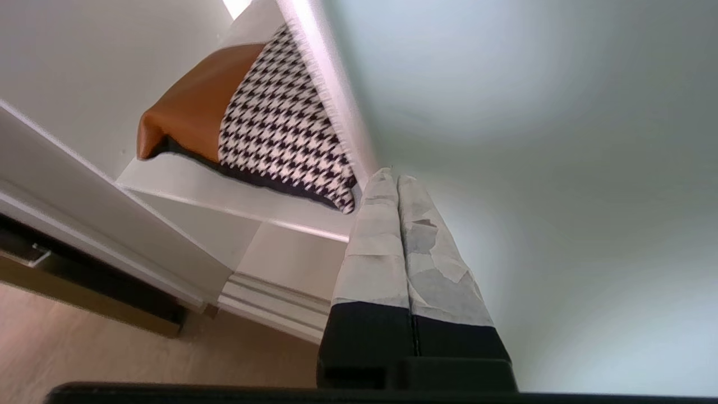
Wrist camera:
What's the distance to the spot at pixel column 203, row 18 from the camera position? -> Maybe 79.2 centimeters.
Checking: how far is the spot at pixel column 313, row 139 from my camera right now? -> Estimated at 45.3 centimeters.
Checking: how far is the spot at pixel column 127, row 376 from my camera right now? -> Somewhere near 109.0 centimeters.
I want the one farther from the camera, the spot at pixel column 104, row 143 or the spot at pixel column 138, row 224. -> I'd go with the spot at pixel column 138, row 224.
The spot at pixel column 48, row 239 is how far from the camera? -> The depth is 77.1 centimeters.
Any idea how far the spot at pixel column 104, row 143 is from the spot at pixel column 48, row 239? -> Close to 29.5 centimeters.
How far is the spot at pixel column 55, row 361 from me, looking through this camera? -> About 121.2 centimeters from the camera.
Length of the straight line joining the spot at pixel column 203, row 18 and the spot at pixel column 138, row 224? -> I'd say 47.5 centimeters.
